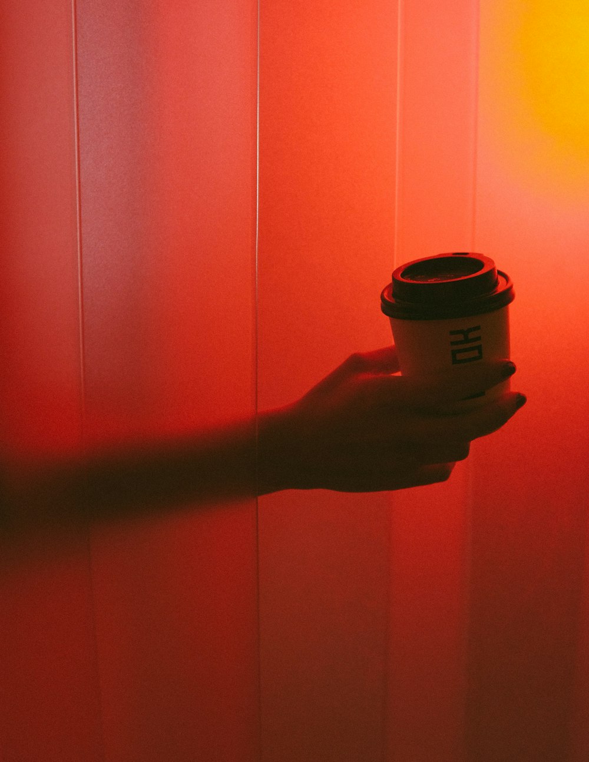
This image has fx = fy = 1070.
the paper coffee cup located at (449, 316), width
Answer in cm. 8.4 centimetres or so.
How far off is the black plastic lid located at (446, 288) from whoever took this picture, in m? Roughly 0.692 metres.
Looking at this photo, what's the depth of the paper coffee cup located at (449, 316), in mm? Close to 693 millimetres.
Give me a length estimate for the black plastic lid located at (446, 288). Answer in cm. Around 8.7 centimetres, longest side.
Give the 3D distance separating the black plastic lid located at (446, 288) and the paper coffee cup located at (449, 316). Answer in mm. roughly 18 millimetres
